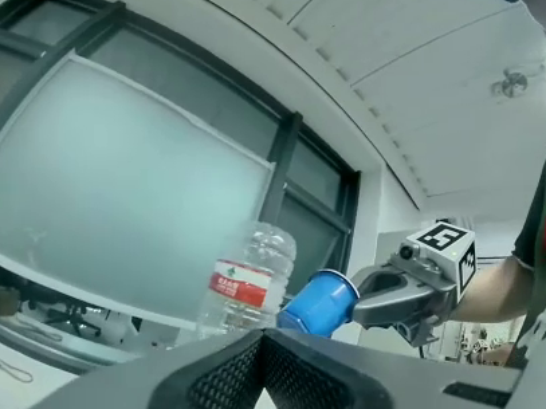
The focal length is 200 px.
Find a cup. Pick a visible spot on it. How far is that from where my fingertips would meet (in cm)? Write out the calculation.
Where the fingertips would meet: pixel (272, 328), depth ≈ 11.0 cm
Cup: pixel (319, 301), depth ≈ 20.1 cm
Forward = object depth - fingertip depth = 20.1 - 11.0 = 9.1 cm
Right of the fingertips ≈ 5.6 cm
Down from the fingertips ≈ 1.5 cm
Straight-line distance = √(forward² + right² + down²) = √(9.1² + 5.6² + 1.5²) = 10.8 cm
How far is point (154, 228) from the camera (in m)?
1.064
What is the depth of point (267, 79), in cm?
138.1
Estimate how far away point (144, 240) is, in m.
1.030
